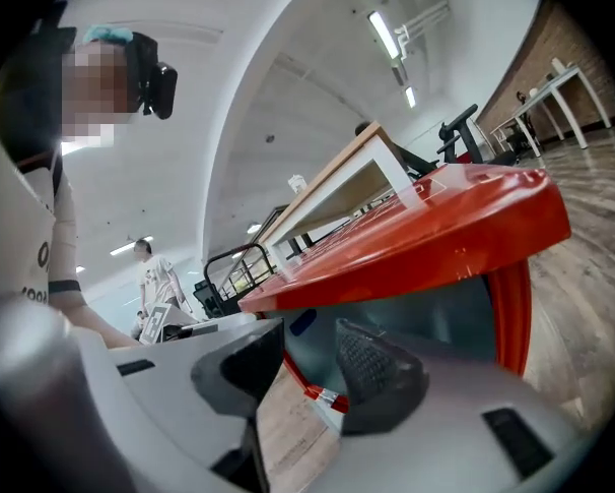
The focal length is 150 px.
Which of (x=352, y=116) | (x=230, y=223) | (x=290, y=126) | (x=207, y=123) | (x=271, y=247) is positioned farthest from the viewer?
(x=230, y=223)

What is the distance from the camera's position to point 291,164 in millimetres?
4830

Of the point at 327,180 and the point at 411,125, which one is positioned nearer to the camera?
the point at 327,180

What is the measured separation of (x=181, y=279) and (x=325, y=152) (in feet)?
21.784

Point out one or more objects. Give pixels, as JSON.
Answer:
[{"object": "lid", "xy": [431, 236]}, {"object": "person", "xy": [157, 276]}]

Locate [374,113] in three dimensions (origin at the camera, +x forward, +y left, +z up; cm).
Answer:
(391.7, -224.9, 445.0)

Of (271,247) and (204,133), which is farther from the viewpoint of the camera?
(204,133)

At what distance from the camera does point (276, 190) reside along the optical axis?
5853 millimetres

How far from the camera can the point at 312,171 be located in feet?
19.372

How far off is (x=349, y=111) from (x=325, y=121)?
84.0 centimetres

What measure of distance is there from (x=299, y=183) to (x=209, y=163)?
1949 millimetres

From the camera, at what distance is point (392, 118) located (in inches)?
171.08

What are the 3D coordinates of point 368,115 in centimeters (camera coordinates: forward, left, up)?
(394.7, -202.3, 433.2)

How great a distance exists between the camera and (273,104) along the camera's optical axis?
2435 millimetres

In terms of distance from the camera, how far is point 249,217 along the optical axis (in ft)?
21.268

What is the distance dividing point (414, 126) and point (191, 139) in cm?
665.6

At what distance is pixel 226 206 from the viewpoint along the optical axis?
4.863m

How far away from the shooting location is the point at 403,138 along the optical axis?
174.34 inches
